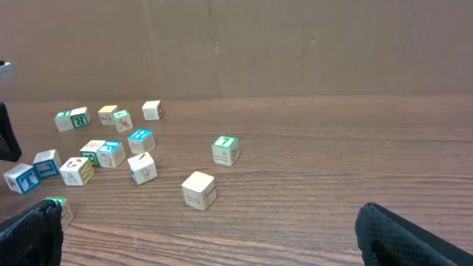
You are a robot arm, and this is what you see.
- Seen from the wrist camera, is moving the pale cube seen at <198, 186> toward the soccer-ball block seen at <48, 161> a move to the right or to the left?
Options: left | right
- left
- Would the robot find the pale cube seen at <198, 186> narrow enough for its fingers, which open to 0.026 m?
Options: No | Yes
- No
